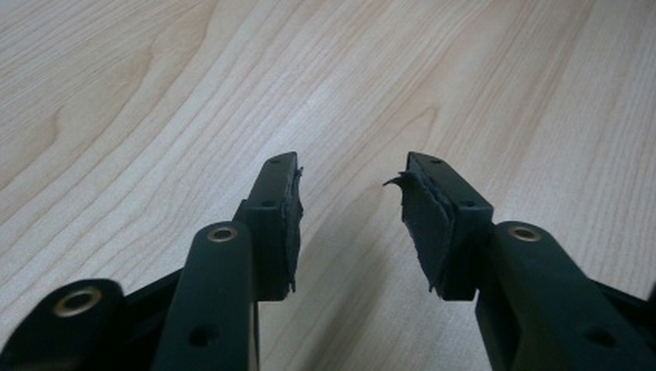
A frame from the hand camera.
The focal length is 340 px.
Distance of point (619, 176) from the lens? [cm] Answer in a sentence. -> In this image, the depth of point (619, 176) is roughly 13.8 cm.
Depth-wise, point (512, 291) or point (20, 308): which comes first? Answer in a sentence. -> Between point (512, 291) and point (20, 308), the one closer to the camera is point (512, 291).
State how much farther from the camera point (41, 115) is than point (150, 280). [cm] Answer in a sentence. -> How much farther point (41, 115) is than point (150, 280) from the camera: 2.9 cm.
If I'm looking through this camera, how far away is point (570, 20)? [cm] Answer in a sentence. -> As far as I can tell, point (570, 20) is 18.2 cm from the camera.
Work out how far point (265, 266) is from the camera's viewpoint. [cm] Answer in a sentence. -> The range from the camera to point (265, 266) is 7.9 cm.
How far apart are point (150, 280) and point (619, 176) in real space, point to point? [cm] Answer in a sentence. -> The segment joining point (150, 280) and point (619, 176) has a length of 18.8 cm.
dist point (570, 20) to point (20, 308)? [cm] Answer in a sentence. -> distance from point (570, 20) to point (20, 308) is roughly 27.8 cm
